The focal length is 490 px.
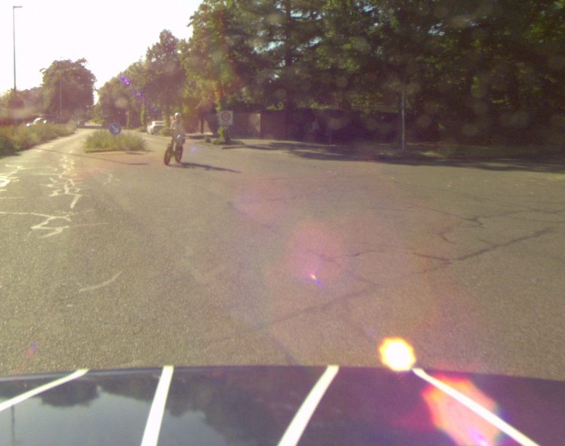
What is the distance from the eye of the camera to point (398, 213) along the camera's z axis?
30.2 ft

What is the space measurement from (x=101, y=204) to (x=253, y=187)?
3.89 meters

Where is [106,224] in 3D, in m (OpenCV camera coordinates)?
(-2.78, 0.07, 7.40)

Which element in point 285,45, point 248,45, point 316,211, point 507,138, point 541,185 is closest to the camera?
point 316,211

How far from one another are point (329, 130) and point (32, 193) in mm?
23072

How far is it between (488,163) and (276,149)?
9.60 metres

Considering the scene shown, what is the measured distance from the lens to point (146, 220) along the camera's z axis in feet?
25.0

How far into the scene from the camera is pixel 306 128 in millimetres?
32764

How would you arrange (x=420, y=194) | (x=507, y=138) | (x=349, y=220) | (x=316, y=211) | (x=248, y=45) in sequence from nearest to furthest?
(x=349, y=220) < (x=316, y=211) < (x=420, y=194) < (x=248, y=45) < (x=507, y=138)

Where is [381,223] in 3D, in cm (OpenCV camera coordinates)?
(146, -5, 842)

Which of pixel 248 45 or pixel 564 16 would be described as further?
pixel 564 16

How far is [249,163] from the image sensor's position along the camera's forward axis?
18.1 meters

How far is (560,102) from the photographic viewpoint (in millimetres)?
31078

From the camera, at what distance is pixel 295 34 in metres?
27.9

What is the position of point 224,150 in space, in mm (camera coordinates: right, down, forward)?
(-3171, -3777, 25737)

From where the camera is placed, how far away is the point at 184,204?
919 centimetres

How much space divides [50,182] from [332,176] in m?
7.84

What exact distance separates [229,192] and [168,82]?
120 ft

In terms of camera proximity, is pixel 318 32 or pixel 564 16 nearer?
pixel 318 32

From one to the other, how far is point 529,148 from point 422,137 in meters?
13.0

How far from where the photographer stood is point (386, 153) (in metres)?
22.7

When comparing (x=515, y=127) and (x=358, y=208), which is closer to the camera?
(x=358, y=208)

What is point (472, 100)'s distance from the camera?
88.6ft
